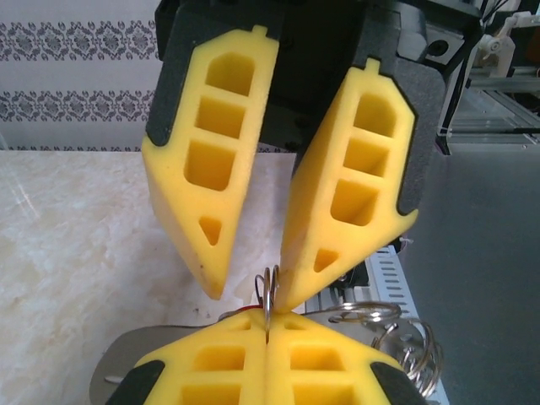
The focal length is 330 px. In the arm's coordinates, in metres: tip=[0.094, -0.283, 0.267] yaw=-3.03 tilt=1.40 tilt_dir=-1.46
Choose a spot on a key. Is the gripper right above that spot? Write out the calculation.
Key: pixel (244, 313)
Spot straight below the gripper: (267, 326)
Error right in the image ≈ -0.006 m
Error up in the image ≈ -0.002 m
Image right, in the arm's axes = (cos(yaw), sin(yaw)) = (cos(-3.03), sin(-3.03)) = (-0.994, -0.111)
Image up, in the arm's axes = (-sin(yaw), cos(yaw)) = (0.111, -0.994)
Move = error right * image right + error up * image up = -0.006 * (-0.994, -0.111) + (-0.002) * (0.111, -0.994) = (0.006, 0.003) m
New position = tip + move = (0.094, -0.283) + (0.006, 0.003) = (0.100, -0.280) m
Distance to move = sqrt(0.006^2 + 0.003^2) = 0.007 m
Lined up (within 0.02 m)? 0.007 < 0.02, so yes
